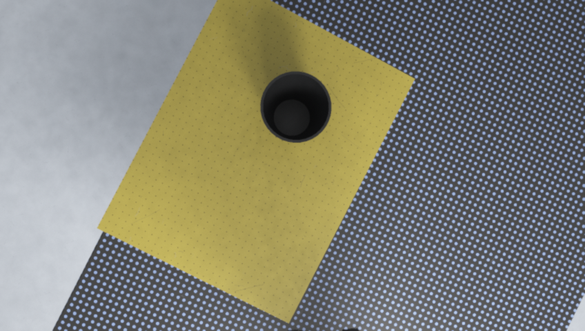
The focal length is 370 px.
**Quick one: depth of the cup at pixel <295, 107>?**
Estimated at 0.498 m.

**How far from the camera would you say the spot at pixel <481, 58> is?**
The spot at pixel <481, 58> sits about 0.515 m away.

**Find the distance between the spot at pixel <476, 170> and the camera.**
Maybe 0.516 m.

